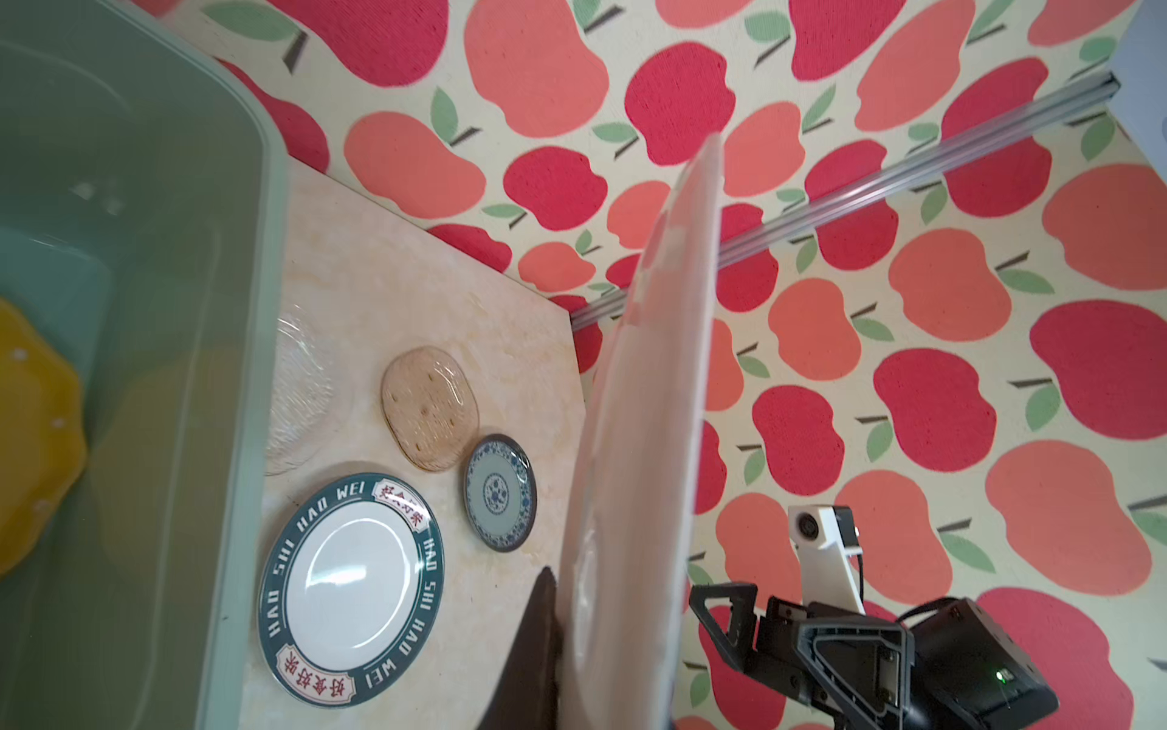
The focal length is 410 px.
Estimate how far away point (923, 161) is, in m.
0.70
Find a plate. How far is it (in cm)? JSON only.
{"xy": [354, 571], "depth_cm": 39.0}
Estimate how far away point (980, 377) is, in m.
0.63
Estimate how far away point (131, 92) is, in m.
0.22
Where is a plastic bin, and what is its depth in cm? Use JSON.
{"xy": [143, 186], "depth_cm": 25.9}
